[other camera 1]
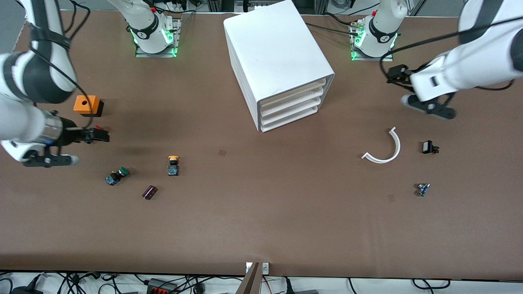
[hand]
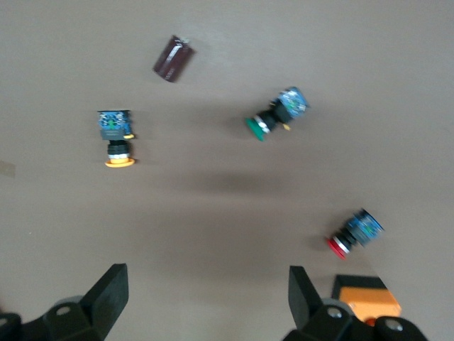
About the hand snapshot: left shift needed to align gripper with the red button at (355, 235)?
no
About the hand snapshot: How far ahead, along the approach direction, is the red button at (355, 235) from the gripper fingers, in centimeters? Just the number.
23.8
